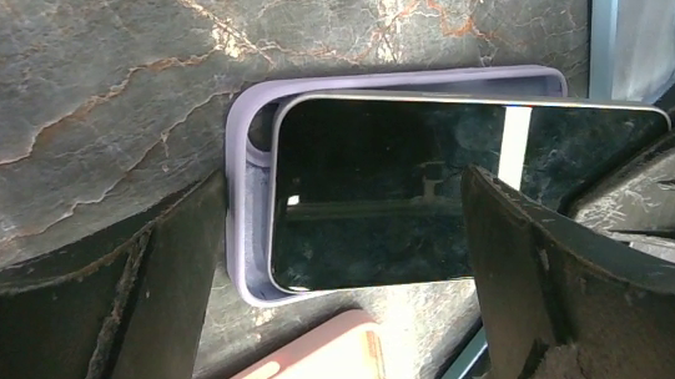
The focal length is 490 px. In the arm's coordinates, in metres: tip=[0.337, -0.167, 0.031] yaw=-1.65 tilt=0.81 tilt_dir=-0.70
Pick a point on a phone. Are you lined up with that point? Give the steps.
Phone: pixel (371, 163)
Where the gripper would land if lowered vertically: (337, 176)
Offset right in the picture ≈ 0.011 m
Offset up in the picture ≈ 0.003 m
Picture right, in the arm's axes = (cos(yaw), sin(yaw)) = (cos(-1.65), sin(-1.65)) = (-0.079, -0.997)
Picture up, in the arm's axes = (-sin(yaw), cos(yaw)) = (0.997, -0.079)
Move = offset right × picture right + offset up × picture up = 0.011 × (-0.079, -0.997) + 0.003 × (0.997, -0.079) = (0.002, -0.011) m
New position = tip + move = (0.337, -0.167) + (0.002, -0.011) = (0.339, -0.178) m
Length of the move = √(0.002² + (-0.011)²) = 0.011 m
Lined up (within 0.02 m)? 0.011 < 0.02, so yes
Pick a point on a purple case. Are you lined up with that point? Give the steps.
Purple case: pixel (248, 220)
Where the gripper would land if lowered vertically: (337, 176)
Offset right in the picture ≈ -0.025 m
Offset up in the picture ≈ -0.015 m
Picture right, in the arm's axes = (cos(yaw), sin(yaw)) = (cos(-1.65), sin(-1.65)) = (-0.079, -0.997)
Picture up, in the arm's axes = (-sin(yaw), cos(yaw)) = (0.997, -0.079)
Move = offset right × picture right + offset up × picture up = -0.025 × (-0.079, -0.997) + (-0.015) × (0.997, -0.079) = (-0.013, 0.026) m
New position = tip + move = (0.337, -0.167) + (-0.013, 0.026) = (0.324, -0.141) m
Length of the move = √((-0.013)² + 0.026²) = 0.029 m
Lined up (within 0.02 m)? 0.029 ≥ 0.02, so no
